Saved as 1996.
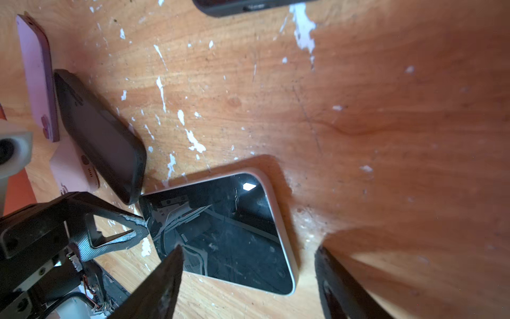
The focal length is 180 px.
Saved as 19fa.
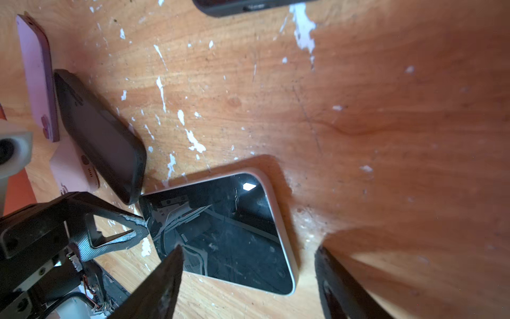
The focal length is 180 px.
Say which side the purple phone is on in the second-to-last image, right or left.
left
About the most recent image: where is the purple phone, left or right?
left
